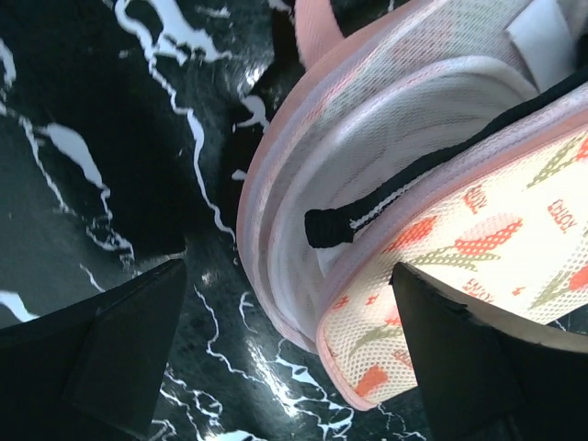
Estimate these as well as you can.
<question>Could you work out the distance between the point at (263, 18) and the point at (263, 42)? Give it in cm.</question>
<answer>Roughly 0.8 centimeters.</answer>
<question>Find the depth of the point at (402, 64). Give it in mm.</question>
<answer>It's 123 millimeters away.</answer>
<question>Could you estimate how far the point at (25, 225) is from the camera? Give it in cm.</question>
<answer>13.7 centimeters from the camera.</answer>
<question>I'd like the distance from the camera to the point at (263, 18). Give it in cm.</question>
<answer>The camera is 13.3 centimeters from the point at (263, 18).</answer>
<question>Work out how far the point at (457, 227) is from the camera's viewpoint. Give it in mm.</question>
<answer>Depth: 139 millimeters.</answer>
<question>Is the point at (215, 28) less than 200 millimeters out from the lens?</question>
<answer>Yes</answer>
